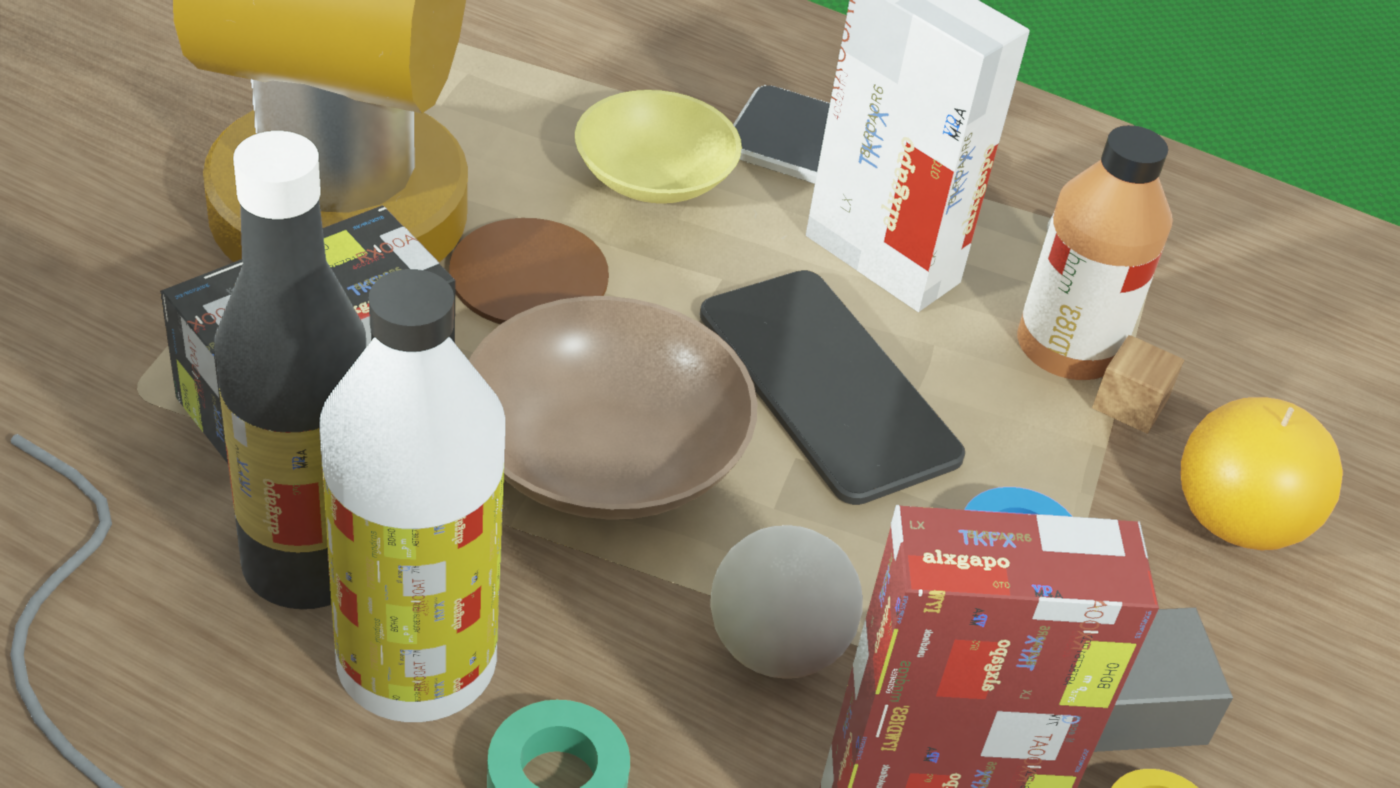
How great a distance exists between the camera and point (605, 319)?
3.009 feet

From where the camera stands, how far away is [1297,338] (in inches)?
39.57

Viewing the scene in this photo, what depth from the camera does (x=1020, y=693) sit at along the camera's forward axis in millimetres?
651

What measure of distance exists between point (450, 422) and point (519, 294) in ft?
0.991

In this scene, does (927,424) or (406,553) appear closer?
(406,553)

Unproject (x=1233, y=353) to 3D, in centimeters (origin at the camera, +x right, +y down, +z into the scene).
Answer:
(29.2, -2.2, 99.1)

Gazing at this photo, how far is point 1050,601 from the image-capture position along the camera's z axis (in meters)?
0.613

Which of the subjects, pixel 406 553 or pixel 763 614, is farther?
pixel 763 614

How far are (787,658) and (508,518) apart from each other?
16.3 centimetres

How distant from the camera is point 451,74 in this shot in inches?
43.15

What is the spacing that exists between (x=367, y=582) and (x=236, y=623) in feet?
0.389

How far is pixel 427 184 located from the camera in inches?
38.05

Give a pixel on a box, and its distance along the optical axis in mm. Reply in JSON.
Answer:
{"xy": [913, 139], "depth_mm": 927}

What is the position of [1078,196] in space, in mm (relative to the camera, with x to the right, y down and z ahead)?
(189, -99, 904)

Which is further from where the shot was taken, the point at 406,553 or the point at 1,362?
the point at 1,362

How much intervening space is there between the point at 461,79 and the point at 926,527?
0.566 m

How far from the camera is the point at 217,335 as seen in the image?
0.720 metres

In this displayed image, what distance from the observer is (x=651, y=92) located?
1060 millimetres

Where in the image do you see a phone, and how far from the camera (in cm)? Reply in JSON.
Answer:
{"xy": [833, 387], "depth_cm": 92.8}
